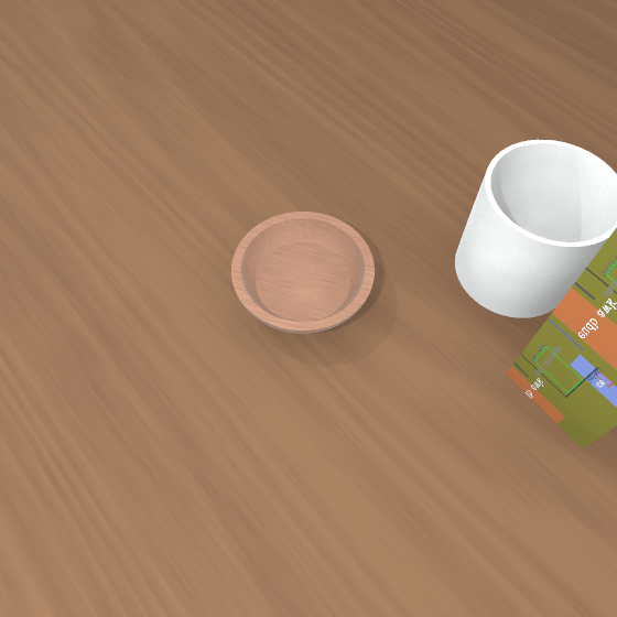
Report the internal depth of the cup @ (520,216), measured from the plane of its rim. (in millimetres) Roughly 51 mm.
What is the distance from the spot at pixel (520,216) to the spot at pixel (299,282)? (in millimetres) Roughly 111 mm.
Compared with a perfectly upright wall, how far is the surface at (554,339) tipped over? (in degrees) Roughly 0 degrees.
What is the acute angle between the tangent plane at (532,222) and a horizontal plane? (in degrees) Roughly 88 degrees.
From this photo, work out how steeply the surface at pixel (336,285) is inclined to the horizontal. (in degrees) Roughly 0 degrees.
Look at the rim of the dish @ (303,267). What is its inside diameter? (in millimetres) Roughly 55 mm.
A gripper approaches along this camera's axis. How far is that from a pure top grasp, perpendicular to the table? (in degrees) Roughly 30 degrees.
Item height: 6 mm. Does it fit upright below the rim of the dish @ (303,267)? Yes.
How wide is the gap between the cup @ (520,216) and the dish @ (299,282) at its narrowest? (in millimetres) Roughly 40 mm.
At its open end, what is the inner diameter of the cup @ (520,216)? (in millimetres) Roughly 50 mm.
